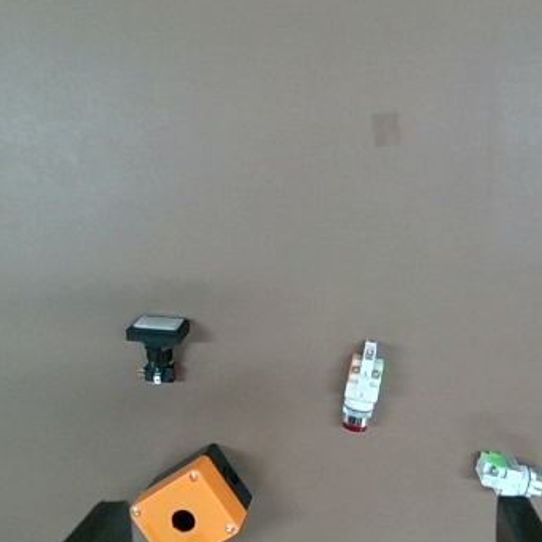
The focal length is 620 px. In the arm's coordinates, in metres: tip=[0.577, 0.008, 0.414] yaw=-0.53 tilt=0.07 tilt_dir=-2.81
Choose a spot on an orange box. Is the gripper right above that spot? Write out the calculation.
Orange box: pixel (190, 510)
Going straight down, the gripper lands at: (366, 283)
Offset right in the image ≈ -0.159 m
Offset up in the image ≈ -0.194 m
Image right, in the arm's axes = (cos(yaw), sin(yaw)) = (cos(-0.53), sin(-0.53)) = (0.863, -0.506)
Image up, in the arm's axes = (-sin(yaw), cos(yaw)) = (0.506, 0.863)
Move = offset right * image right + offset up * image up = -0.159 * (0.863, -0.506) + (-0.194) * (0.506, 0.863) = (-0.235, -0.087) m
New position = tip + move = (0.577, 0.008) + (-0.235, -0.087) = (0.342, -0.079) m
Distance to move = sqrt((-0.235)^2 + (-0.087)^2) = 0.251 m
Lined up (within 0.02 m)? 0.251 >= 0.02, so no
